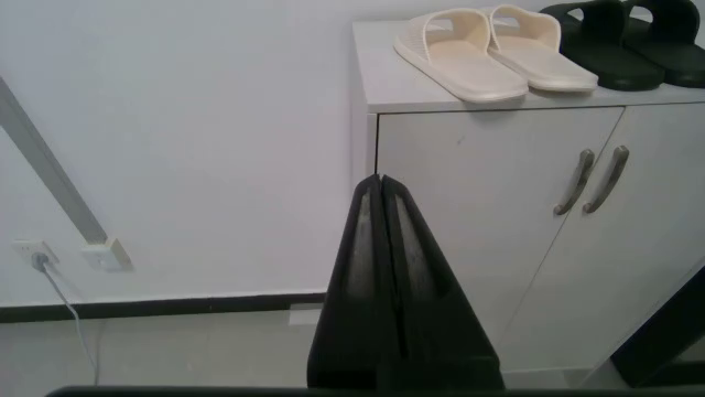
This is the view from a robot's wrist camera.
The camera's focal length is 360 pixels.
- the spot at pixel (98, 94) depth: 0.503m.
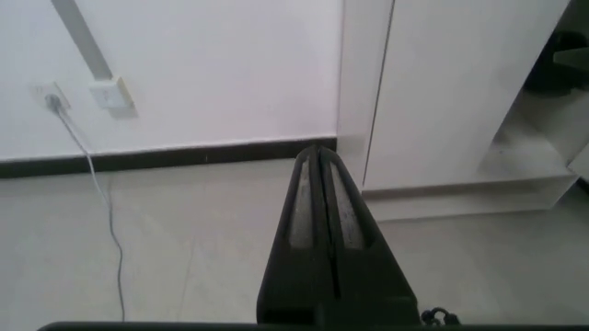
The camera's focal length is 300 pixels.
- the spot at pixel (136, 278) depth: 0.589m.
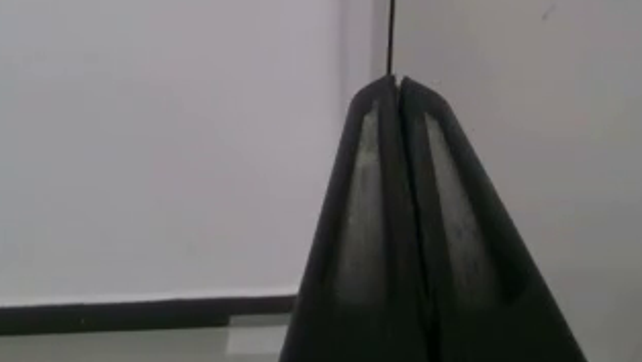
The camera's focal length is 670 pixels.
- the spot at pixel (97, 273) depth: 0.815m.
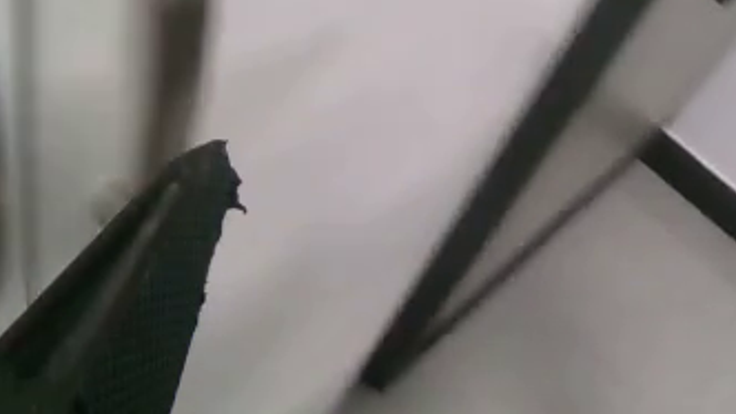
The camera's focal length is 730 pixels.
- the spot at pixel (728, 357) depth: 1.062m.
